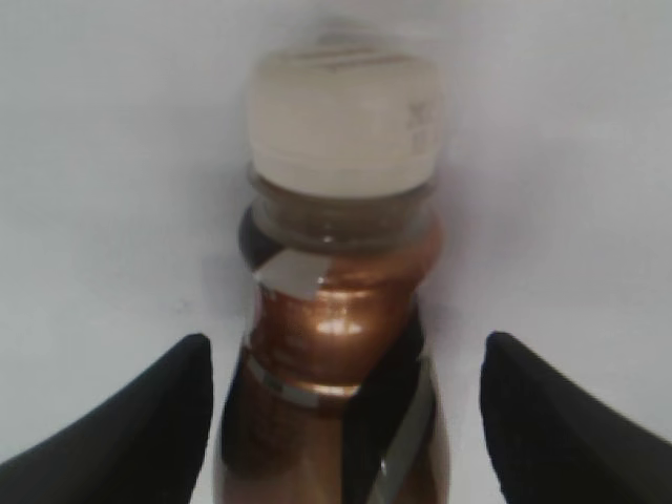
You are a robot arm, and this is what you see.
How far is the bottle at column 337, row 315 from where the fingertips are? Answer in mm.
42
